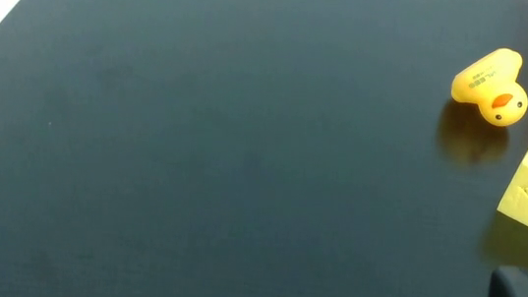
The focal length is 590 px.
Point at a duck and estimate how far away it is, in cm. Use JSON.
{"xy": [487, 84], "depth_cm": 39.0}
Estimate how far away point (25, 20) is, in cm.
40.1
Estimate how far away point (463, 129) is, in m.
0.39
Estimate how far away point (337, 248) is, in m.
0.29
